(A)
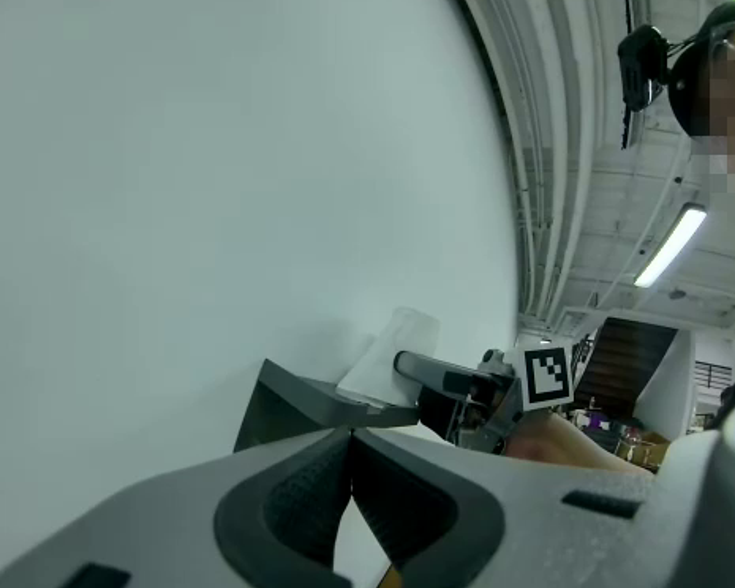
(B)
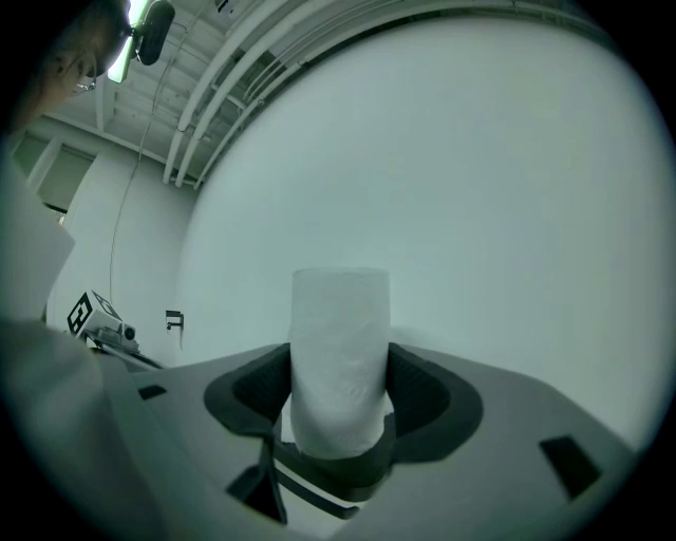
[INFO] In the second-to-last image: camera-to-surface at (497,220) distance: 111.0 centimetres
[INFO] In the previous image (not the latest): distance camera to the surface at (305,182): 22.4 centimetres
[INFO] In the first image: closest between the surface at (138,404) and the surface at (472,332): The surface at (138,404)
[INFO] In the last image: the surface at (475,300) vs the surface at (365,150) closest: The surface at (475,300)
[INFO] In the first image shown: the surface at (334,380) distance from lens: 28.5 centimetres
